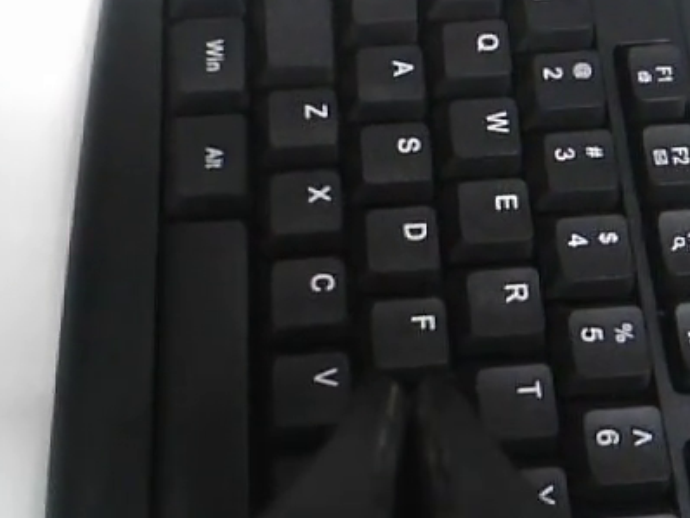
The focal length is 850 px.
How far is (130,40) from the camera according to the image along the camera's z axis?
191 mm

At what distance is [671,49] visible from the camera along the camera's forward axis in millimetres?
179

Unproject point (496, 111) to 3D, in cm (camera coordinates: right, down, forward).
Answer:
(3.2, -3.1, 17.6)

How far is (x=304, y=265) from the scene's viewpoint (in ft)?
0.550

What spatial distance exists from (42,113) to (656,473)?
6.00 inches

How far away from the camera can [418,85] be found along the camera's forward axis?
179 mm

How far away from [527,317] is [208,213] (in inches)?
2.65

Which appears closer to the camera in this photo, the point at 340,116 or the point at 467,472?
the point at 467,472

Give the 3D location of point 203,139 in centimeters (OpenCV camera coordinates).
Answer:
(-2.9, -2.5, 17.8)

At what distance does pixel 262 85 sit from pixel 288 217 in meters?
0.032

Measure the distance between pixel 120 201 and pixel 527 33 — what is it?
9.3cm

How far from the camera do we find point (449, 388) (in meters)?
0.111

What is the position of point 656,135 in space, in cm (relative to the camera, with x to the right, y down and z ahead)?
(6.4, -2.5, 17.2)

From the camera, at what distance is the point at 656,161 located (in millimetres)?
170

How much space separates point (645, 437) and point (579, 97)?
0.070 meters

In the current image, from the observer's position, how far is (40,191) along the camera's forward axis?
0.639 feet

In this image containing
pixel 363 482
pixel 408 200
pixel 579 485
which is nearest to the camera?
pixel 363 482

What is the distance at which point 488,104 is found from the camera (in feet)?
0.580

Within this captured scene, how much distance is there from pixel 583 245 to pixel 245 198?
68 millimetres

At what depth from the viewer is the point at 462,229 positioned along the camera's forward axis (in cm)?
16.8

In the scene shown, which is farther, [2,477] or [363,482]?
[2,477]

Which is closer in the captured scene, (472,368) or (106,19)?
(472,368)

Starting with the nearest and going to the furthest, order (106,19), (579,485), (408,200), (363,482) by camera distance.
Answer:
(363,482)
(579,485)
(408,200)
(106,19)
